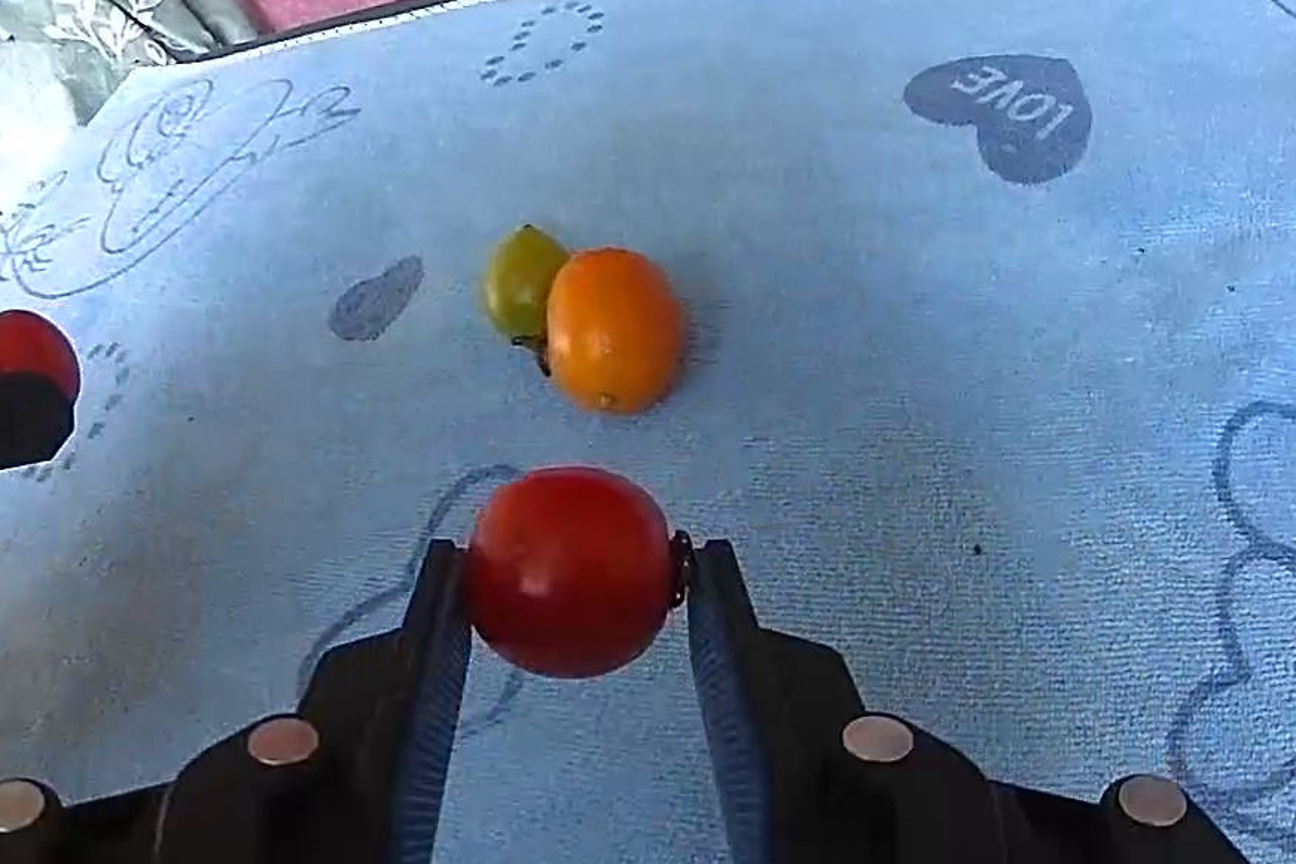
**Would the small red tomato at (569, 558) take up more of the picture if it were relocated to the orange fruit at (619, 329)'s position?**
no

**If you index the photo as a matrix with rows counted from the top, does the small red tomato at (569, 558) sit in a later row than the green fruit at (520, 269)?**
yes

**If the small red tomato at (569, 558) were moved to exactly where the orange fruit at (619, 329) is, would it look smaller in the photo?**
yes

